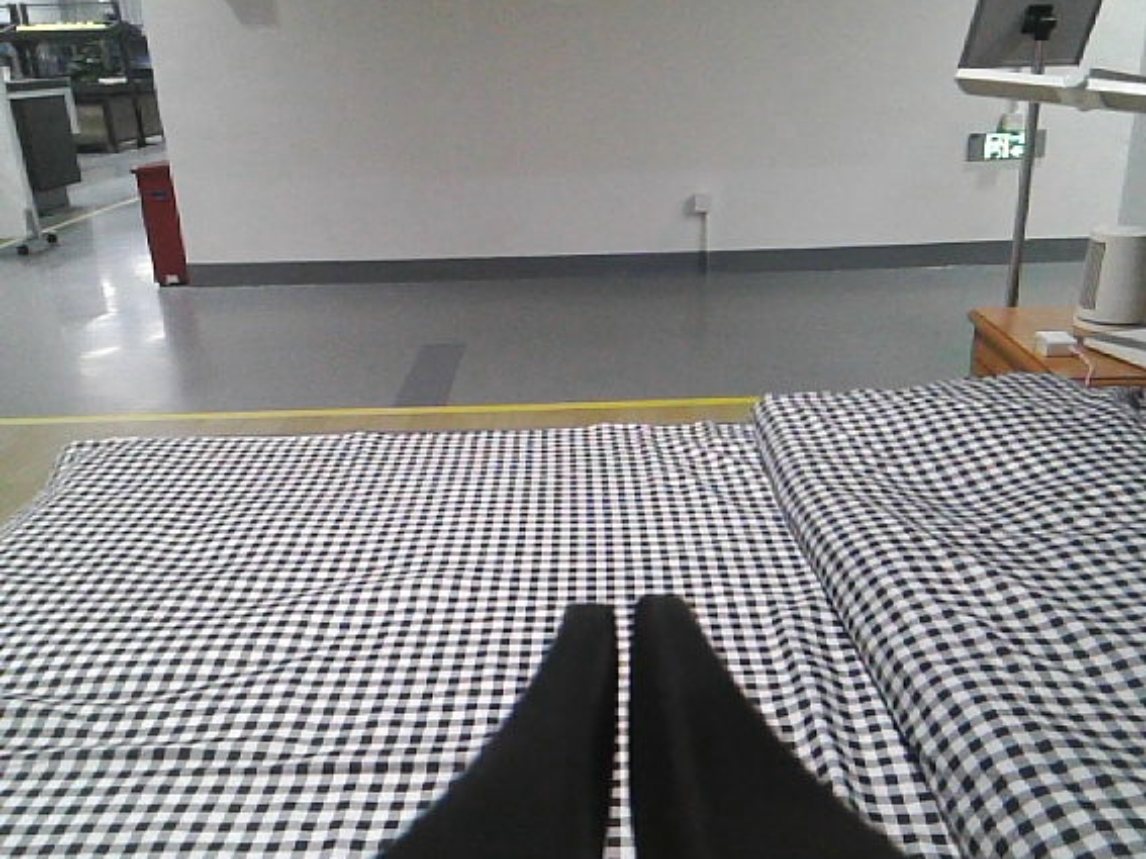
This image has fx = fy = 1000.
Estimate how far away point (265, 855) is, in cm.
70.7
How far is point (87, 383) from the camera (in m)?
3.31
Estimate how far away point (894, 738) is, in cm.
80.3
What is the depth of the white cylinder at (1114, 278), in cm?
180.2
